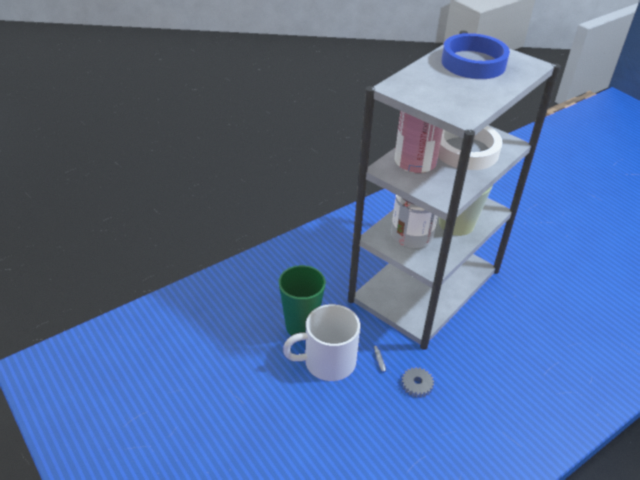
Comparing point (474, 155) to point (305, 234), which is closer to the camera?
point (474, 155)

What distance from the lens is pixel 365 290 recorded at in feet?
3.828

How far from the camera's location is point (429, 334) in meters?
1.063

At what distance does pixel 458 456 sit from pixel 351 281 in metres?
0.329

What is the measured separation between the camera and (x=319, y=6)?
3377 mm

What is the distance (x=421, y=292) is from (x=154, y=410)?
1.597 ft

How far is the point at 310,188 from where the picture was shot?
2.527 metres

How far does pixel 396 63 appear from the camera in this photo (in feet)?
10.790

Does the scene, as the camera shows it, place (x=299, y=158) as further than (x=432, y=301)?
Yes

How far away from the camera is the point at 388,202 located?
1.370 meters

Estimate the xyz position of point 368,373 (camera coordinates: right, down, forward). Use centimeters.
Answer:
(7.6, 21.0, 105.1)

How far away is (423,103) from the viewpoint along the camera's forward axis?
86.1cm

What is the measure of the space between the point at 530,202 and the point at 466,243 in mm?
387

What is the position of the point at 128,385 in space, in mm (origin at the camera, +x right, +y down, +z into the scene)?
(-293, 223, 1020)

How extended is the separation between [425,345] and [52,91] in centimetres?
249.8

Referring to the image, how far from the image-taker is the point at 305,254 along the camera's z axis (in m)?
1.248

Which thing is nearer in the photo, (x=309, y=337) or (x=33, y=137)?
(x=309, y=337)

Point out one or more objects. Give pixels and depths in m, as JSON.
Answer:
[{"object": "cup", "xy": [301, 287], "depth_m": 1.095}, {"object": "mug", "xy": [329, 331], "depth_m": 1.079}]
